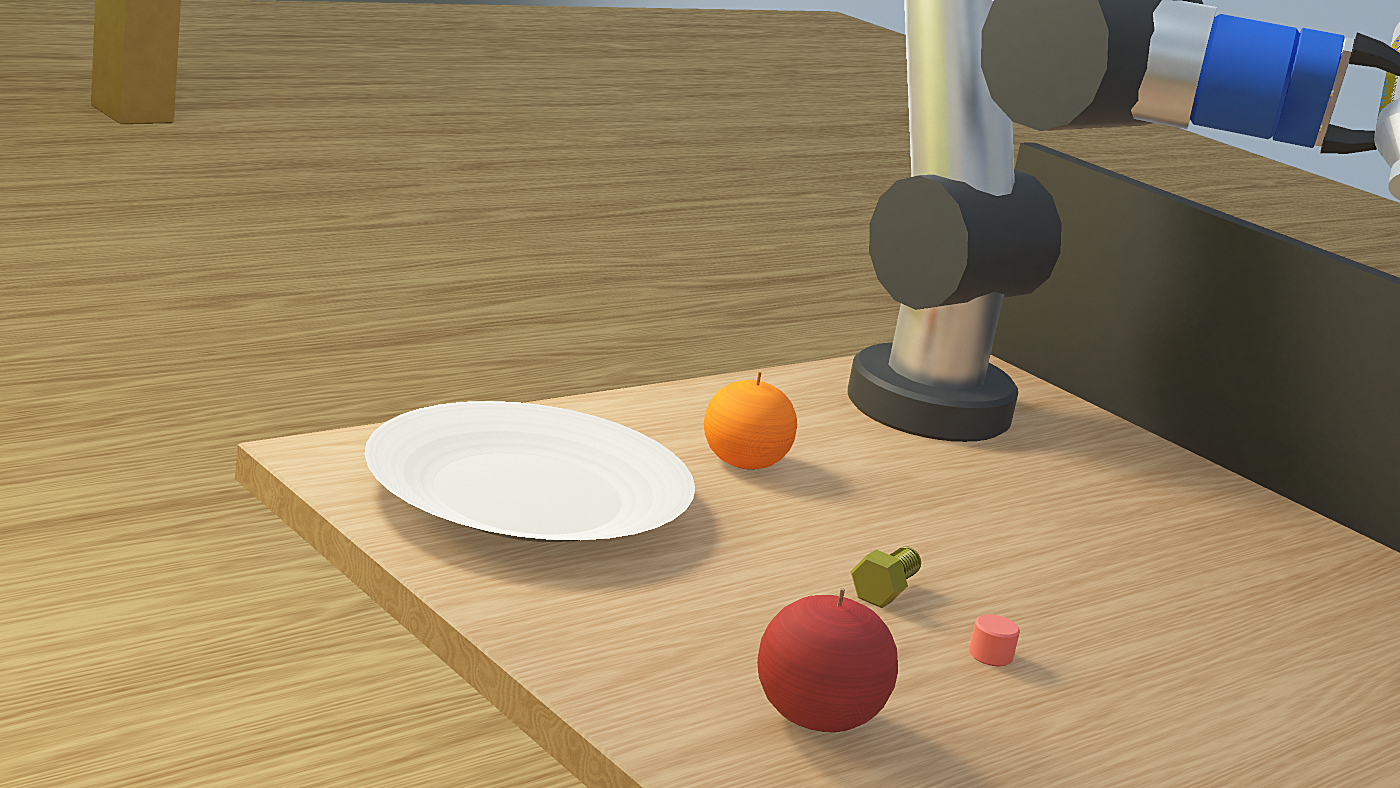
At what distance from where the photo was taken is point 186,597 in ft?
7.73

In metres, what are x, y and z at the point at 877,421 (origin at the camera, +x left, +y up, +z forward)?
(-0.143, -0.022, 1.526)

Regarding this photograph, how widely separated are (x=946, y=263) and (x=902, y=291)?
0.172 feet

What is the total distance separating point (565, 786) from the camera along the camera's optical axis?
6.881 feet

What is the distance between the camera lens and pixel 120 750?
202.8 cm

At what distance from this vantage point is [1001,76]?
1253mm

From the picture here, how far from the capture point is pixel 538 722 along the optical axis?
3.447 feet

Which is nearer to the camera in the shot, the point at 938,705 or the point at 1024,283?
the point at 938,705

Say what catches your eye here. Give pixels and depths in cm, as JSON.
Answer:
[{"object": "plate", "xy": [529, 471], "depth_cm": 131.9}]

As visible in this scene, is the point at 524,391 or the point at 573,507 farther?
the point at 524,391

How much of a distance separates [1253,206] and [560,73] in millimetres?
2040

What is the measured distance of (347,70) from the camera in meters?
5.19

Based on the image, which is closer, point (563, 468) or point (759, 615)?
point (759, 615)

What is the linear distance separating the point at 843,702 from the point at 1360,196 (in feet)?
16.90

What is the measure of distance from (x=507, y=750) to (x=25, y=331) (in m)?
1.38

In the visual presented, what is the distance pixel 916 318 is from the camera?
1515mm

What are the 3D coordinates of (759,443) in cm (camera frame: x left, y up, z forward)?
(-4.3, -3.6, 136.0)

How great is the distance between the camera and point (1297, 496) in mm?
1547
